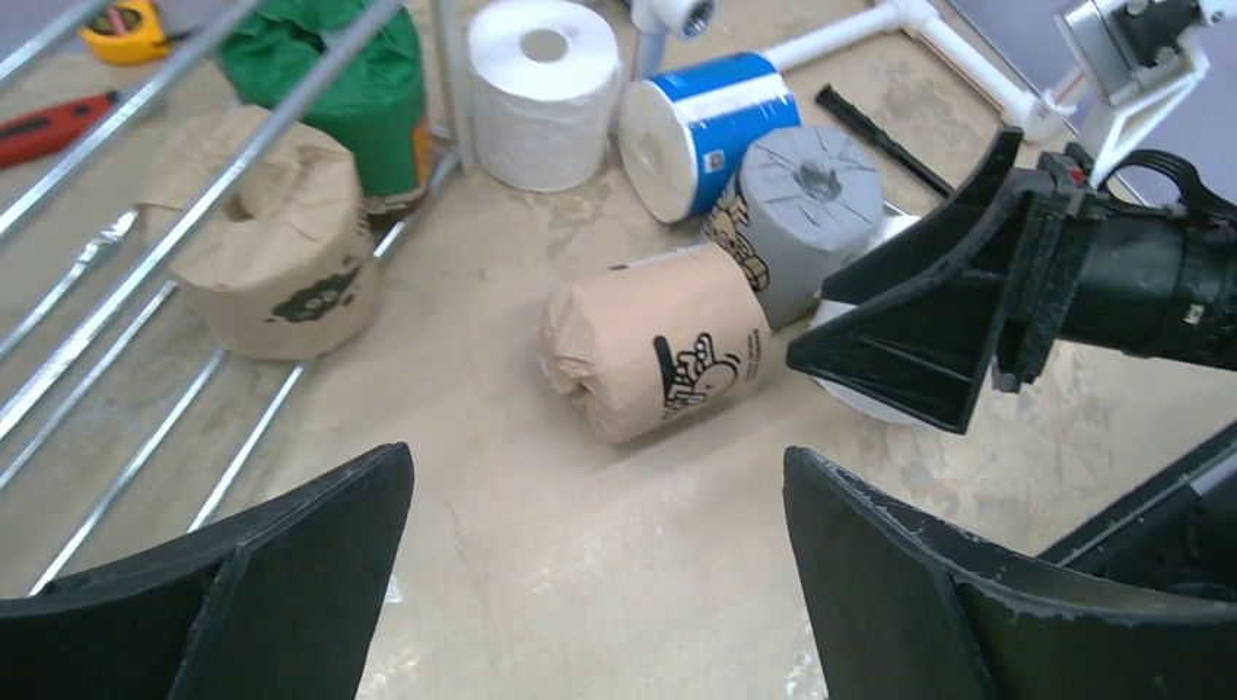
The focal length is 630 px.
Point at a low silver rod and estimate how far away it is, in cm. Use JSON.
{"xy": [302, 95], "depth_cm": 29.8}
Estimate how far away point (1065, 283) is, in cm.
23.6
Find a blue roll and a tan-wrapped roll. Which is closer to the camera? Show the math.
Blue roll: at (711, 105), depth ~ 44.8 cm
Tan-wrapped roll: at (655, 328), depth ~ 37.7 cm
Compare the depths: 37.7 < 44.8
Closer to the camera: tan-wrapped roll
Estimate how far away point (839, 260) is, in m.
0.42
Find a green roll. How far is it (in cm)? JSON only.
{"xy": [371, 108], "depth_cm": 36.5}
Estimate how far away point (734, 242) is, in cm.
44.0
